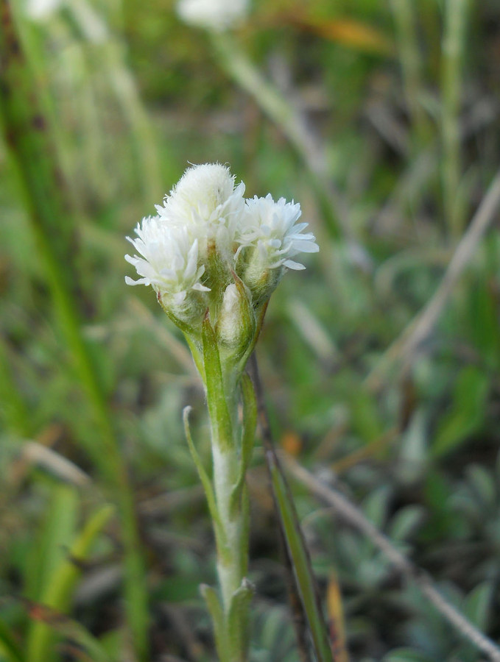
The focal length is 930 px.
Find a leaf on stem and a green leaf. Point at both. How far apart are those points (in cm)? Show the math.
Leaf on stem: at (246, 438), depth ≈ 8.3 cm
Green leaf: at (205, 483), depth ≈ 8.5 cm
Difference across the image ≈ 0.6 cm
Depth difference = 8.5 − 8.3 = 0.2 cm
Total distance = √(difference across the image² + depth difference²) = √(0.6² + 0.2²) = 0.6 cm
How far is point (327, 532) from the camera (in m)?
0.125
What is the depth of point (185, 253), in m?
0.080
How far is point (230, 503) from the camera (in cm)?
8.5
